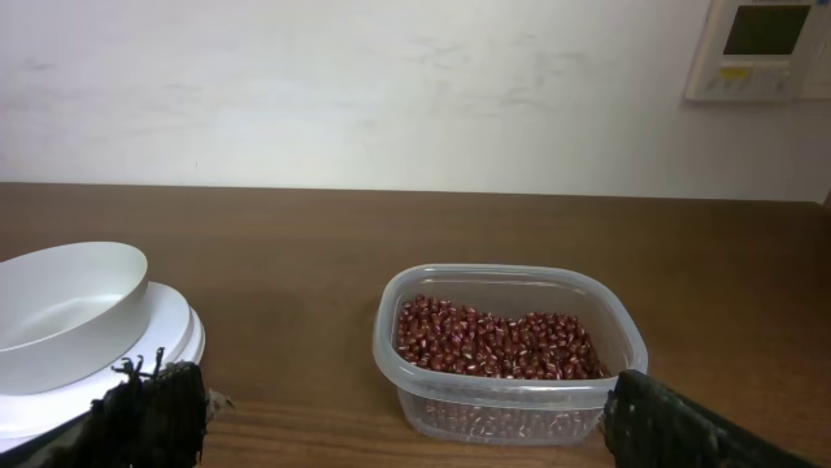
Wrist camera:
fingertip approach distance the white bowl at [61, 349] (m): 0.117
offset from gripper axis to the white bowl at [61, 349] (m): left by 0.202; down by 0.089
